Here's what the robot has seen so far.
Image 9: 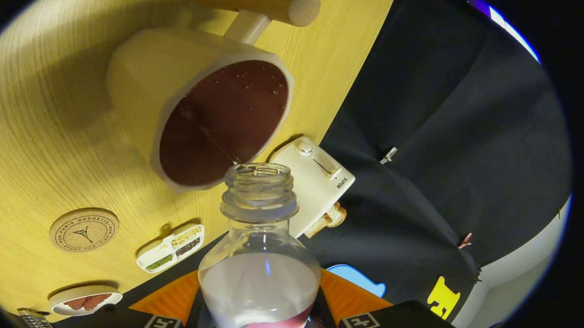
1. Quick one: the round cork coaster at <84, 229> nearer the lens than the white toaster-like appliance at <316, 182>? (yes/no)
yes
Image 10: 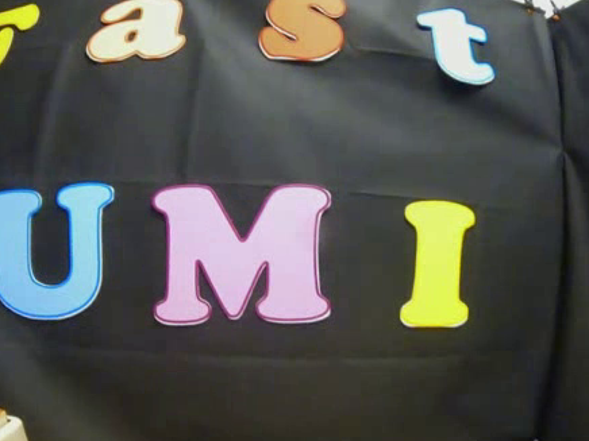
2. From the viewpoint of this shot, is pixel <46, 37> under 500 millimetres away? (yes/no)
no
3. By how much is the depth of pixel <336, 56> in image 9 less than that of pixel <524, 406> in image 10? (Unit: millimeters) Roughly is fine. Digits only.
505
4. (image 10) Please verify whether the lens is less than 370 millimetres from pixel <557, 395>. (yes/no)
no
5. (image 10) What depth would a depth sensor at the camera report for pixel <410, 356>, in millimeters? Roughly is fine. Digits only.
860
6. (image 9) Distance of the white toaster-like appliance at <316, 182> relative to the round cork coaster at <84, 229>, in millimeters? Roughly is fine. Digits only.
376
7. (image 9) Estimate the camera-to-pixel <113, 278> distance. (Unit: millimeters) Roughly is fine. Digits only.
249
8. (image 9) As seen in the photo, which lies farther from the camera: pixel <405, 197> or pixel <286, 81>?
pixel <405, 197>
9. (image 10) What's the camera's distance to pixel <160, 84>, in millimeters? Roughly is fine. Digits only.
910
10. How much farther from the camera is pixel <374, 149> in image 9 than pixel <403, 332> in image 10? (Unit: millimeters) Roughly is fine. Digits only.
214
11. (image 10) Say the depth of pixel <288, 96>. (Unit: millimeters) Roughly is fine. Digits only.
936
